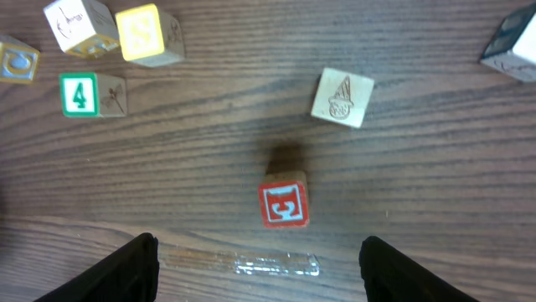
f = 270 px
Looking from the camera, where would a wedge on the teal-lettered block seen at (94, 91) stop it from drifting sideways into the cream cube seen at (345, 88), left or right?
Right
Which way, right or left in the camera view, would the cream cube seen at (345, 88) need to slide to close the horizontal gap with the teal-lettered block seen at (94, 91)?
Left
